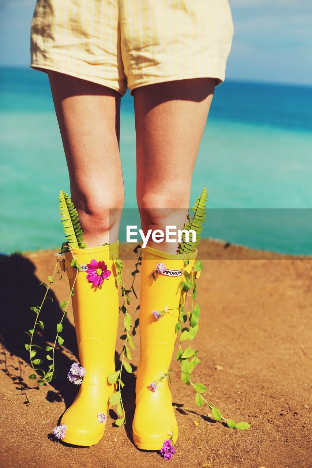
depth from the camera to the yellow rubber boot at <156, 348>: 1233 millimetres
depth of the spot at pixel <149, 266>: 1214 millimetres
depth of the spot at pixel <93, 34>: 1115 millimetres
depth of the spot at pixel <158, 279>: 1208 millimetres
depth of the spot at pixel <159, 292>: 1213 millimetres
